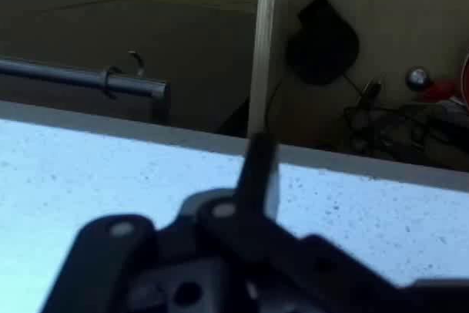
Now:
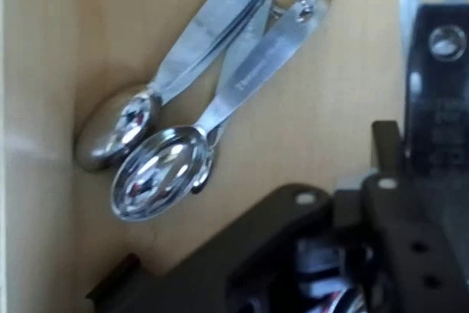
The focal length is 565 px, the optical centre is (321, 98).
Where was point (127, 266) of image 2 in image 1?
[320, 0]
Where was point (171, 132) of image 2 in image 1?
out of view
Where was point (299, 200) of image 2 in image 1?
on the gripper
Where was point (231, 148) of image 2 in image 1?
out of view
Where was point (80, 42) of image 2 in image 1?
out of view
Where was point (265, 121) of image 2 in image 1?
out of view
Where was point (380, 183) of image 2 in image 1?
on the gripper
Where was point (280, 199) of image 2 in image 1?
on the gripper
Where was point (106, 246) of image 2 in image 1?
out of view
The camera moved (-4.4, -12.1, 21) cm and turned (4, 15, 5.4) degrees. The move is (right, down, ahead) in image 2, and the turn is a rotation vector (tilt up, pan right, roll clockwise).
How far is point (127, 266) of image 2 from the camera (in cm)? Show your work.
Match in image 1: (320, 0)
Lens distortion: small
Without the rotation = (320, 0) rotated by (-4, -15, -5.4) degrees = (162, 45)
Shift in y = 45 − 266 = -221 px
Pixels from centre = 45 − 98 = -53 px
Depth = (focal length × move down − pixels from centre × move ahead) ÷ shift = (565 × (-12.1) − (-53) × 21) ÷ (-221) = (-6836.5 − (-1113)) ÷ (-221) = -5723.5 ÷ (-221) = 25.9 cm
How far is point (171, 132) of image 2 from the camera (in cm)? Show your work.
Match in image 1: out of view, so can't triangulate
Depth by eye ≈ 25.2 cm
